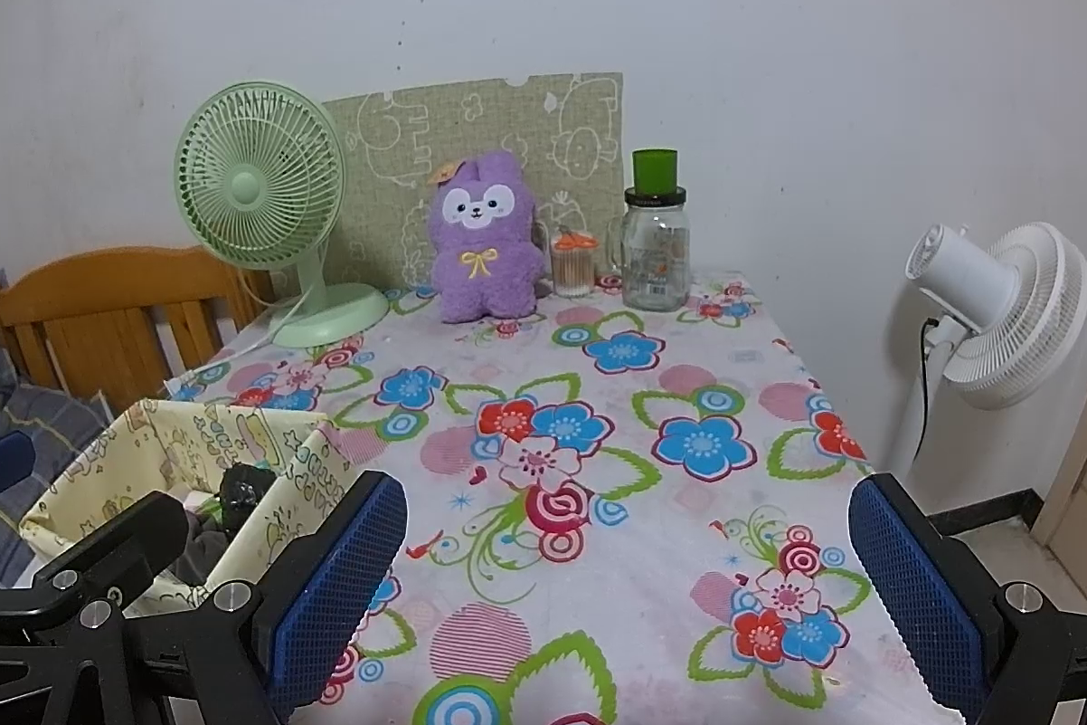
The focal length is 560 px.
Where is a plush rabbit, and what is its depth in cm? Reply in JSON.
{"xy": [482, 244], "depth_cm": 64.0}
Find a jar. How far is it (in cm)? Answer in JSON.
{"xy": [656, 253], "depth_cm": 64.1}
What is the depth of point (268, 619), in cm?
5.9
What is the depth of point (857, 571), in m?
0.298
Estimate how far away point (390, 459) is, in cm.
41.3
